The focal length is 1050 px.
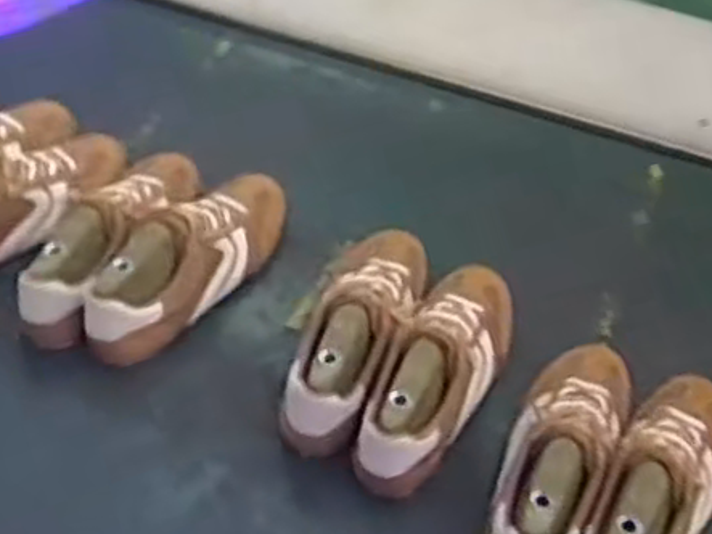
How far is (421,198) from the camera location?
1250 mm

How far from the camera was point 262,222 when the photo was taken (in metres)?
1.020

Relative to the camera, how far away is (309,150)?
4.231ft

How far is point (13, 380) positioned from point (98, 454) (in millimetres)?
119

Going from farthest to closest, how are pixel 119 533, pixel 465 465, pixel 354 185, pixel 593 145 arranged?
pixel 354 185 → pixel 593 145 → pixel 465 465 → pixel 119 533

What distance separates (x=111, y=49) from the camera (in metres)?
1.290

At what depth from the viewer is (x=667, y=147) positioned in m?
1.153

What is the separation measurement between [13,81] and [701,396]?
0.877 meters

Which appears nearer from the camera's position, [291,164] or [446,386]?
[446,386]

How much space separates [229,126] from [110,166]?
264 millimetres

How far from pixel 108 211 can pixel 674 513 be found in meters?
0.536

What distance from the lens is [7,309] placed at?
3.211 ft

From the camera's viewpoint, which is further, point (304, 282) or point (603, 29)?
point (603, 29)

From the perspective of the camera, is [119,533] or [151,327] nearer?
[119,533]

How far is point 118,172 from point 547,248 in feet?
1.540

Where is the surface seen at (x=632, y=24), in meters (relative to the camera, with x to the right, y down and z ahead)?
(0.309, -0.271, 1.147)

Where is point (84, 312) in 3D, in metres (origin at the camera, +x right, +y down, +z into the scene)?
(-0.227, 0.038, 0.900)

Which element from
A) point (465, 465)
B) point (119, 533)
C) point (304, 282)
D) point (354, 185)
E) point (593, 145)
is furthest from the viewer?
point (354, 185)

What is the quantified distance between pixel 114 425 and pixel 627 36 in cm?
69.0

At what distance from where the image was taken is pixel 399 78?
4.015 feet

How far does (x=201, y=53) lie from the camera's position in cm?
128.5

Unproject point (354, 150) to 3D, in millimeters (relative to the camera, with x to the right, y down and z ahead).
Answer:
(-1, -142, 1271)

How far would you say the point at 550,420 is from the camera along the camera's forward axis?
0.822 metres
